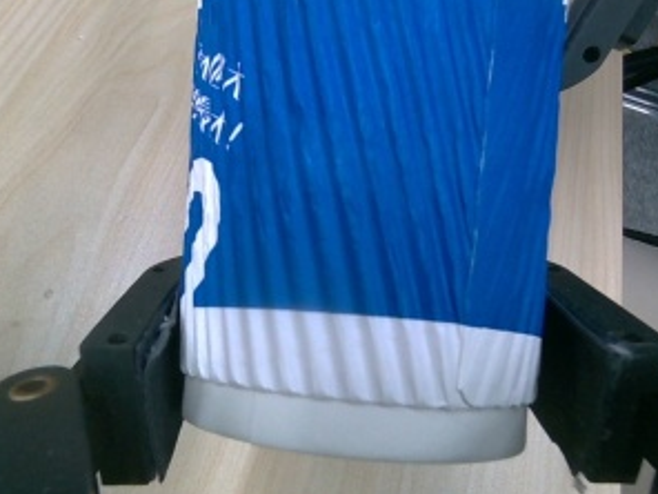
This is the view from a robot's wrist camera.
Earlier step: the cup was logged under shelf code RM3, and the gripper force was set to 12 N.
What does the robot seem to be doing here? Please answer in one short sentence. It seems to be gripping a paper cup over a wooden table.
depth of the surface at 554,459 190 millimetres
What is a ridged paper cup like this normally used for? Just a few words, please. Holding hot drinks
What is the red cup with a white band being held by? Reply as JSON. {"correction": "the cup is blue with a white band, not red", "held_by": "black gripper fingers"}
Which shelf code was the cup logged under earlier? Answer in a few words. Shelf code RM3
